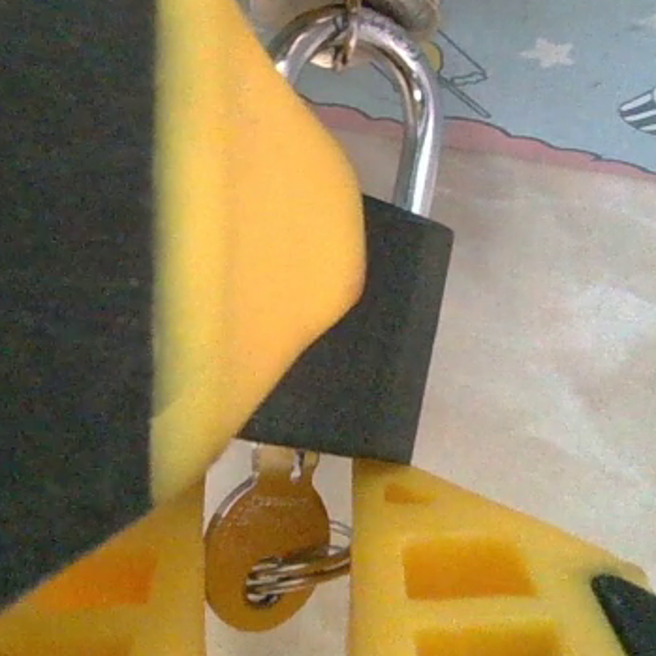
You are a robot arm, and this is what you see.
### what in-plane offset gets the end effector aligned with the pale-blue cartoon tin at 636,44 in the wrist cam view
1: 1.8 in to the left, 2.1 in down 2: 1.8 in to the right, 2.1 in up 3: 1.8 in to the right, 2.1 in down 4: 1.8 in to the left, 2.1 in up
2

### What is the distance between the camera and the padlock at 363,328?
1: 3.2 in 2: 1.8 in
1

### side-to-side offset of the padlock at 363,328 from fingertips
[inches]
0.4 in to the right

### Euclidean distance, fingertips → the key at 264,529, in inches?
0.6 in

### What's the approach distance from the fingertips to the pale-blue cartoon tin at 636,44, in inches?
0.8 in

